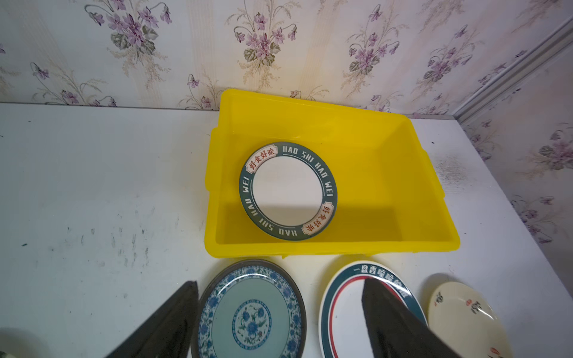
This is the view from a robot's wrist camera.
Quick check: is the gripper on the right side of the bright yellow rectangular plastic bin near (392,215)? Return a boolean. False
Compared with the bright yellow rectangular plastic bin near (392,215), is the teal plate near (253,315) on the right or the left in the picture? Left
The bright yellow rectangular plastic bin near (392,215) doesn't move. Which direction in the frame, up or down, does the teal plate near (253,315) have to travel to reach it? Up
